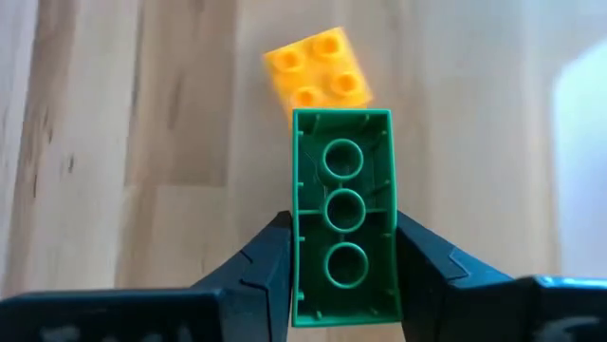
Given point (190, 89) and the green block at (343, 241), return the one closer to the camera. The green block at (343, 241).
With the small yellow block at (318, 63) as zero, what's the depth of point (458, 75)? 25 millimetres.
Compare the depth of point (448, 313) and point (137, 76); which is closer to the camera? Point (448, 313).
